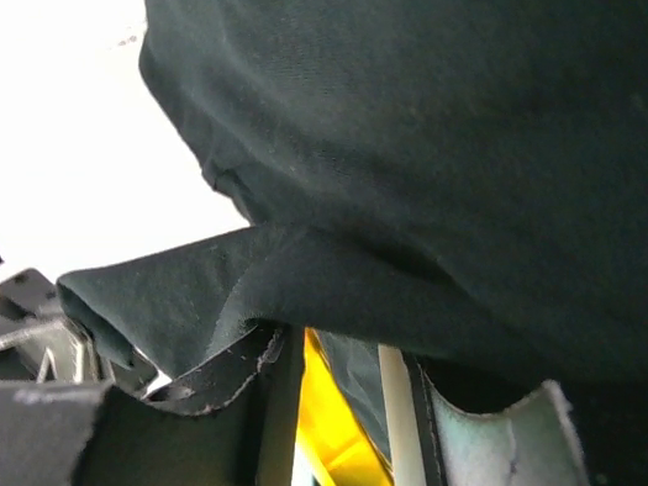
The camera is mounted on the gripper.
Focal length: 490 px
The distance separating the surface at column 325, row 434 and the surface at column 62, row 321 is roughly 12.8 in.
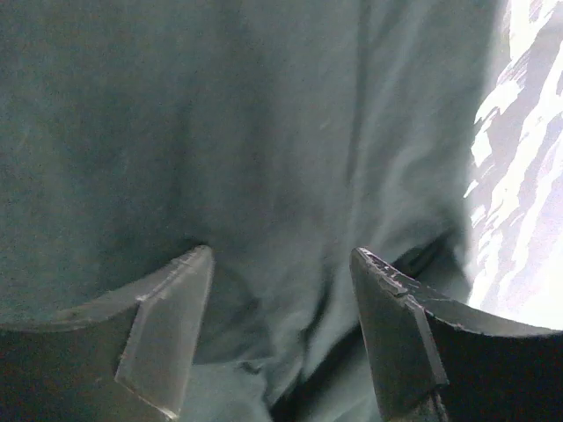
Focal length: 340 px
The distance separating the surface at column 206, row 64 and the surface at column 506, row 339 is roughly 4.8 in.
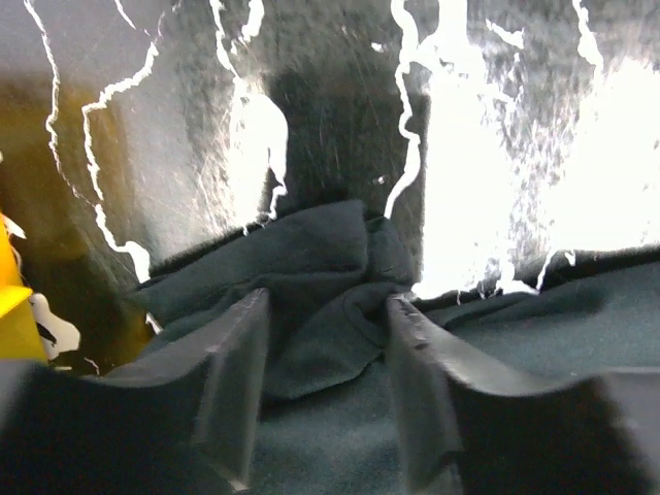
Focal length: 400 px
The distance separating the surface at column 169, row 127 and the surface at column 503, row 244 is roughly 4.6 in.
